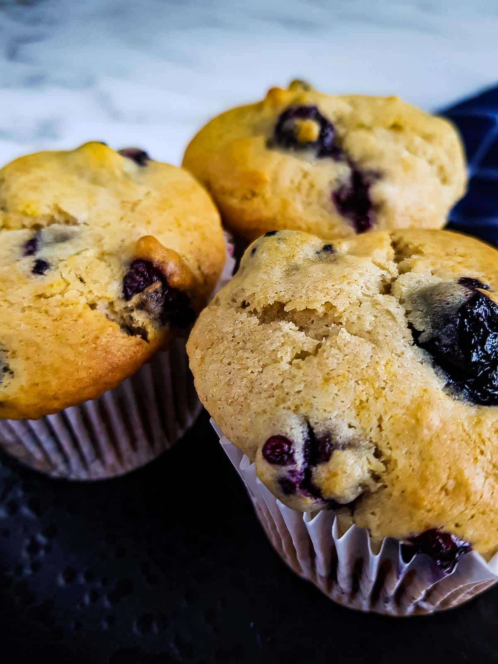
Is the camera more than 9 cm away from the blueberry muffin at (328, 163)?
Yes
If you stretched a string from the blueberry muffin at (328, 163) straight to the spot at pixel (3, 328), how long would it be?
Best guess: 9.0 cm.
Please give distance of the spot at pixel (361, 456) from the spot at pixel (389, 494).
They're about 0.9 cm apart.
Estimate how far from the lens the spot at pixel (389, 494) is.
15.7 cm, roughly.
What distance separates the spot at pixel (3, 328) from the camera?
17.7 cm from the camera.
What's the distance from my viewpoint to the spot at pixel (361, 456)?
The depth is 15.6 cm.
At what distance from the camera does the spot at pixel (456, 382) appear?
Approximately 16.0 cm.
